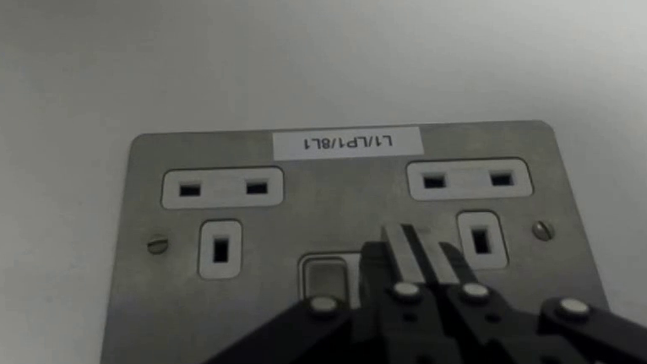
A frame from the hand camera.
Need the closer of the spot at (568, 111) and the spot at (283, 350) to the camera.
=> the spot at (283, 350)
What's the distance to the spot at (401, 163) from the camera position (centimeters)?
=> approx. 19.8 cm
How far is the spot at (530, 354) from where the picture was taken (centimeters)?
=> approx. 10.0 cm
How far does the camera sit from the spot at (154, 283) (centimeters)?
=> approx. 17.3 cm
